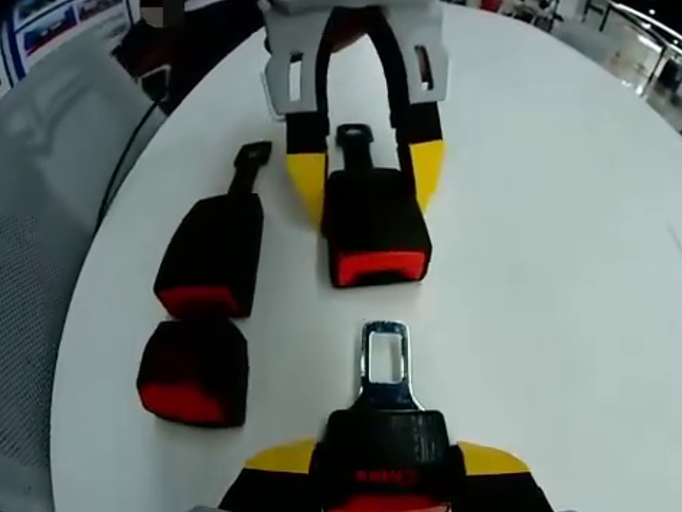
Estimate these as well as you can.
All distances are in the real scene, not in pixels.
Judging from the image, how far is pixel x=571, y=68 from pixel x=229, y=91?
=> 0.787 meters
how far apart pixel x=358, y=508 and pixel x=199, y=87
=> 0.508 meters
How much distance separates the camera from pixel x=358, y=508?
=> 0.082 meters
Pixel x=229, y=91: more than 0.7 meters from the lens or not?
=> no
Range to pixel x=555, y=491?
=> 0.092 meters
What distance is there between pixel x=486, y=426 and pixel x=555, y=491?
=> 0.059 meters
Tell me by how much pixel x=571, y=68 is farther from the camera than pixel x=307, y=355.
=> 0.366 meters
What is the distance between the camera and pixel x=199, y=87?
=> 0.379 meters
